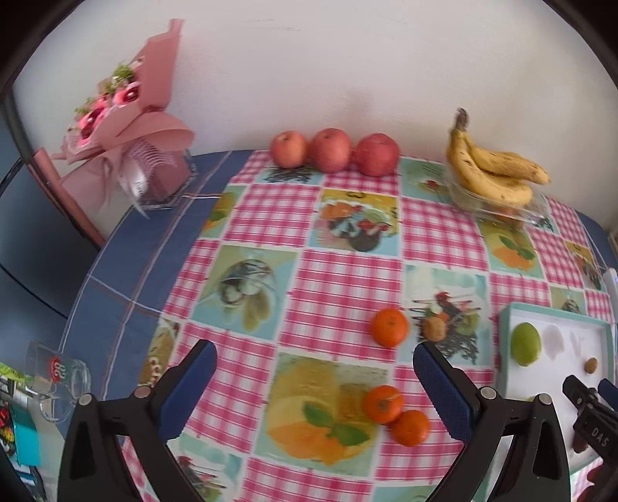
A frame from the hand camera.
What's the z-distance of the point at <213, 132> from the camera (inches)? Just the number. 17.0
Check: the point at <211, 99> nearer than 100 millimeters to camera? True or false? false
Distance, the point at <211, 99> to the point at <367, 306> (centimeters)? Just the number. 49.3
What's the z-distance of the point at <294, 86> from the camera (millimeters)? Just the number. 329
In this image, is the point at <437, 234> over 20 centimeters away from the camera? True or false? true
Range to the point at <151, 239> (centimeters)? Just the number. 34.6
